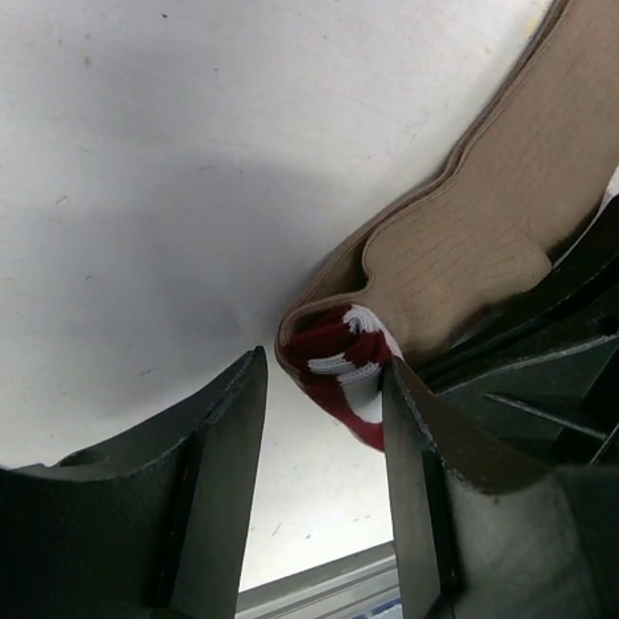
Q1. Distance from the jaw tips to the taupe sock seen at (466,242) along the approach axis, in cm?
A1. 4.9

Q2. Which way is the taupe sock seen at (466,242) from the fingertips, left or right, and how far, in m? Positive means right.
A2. +0.047

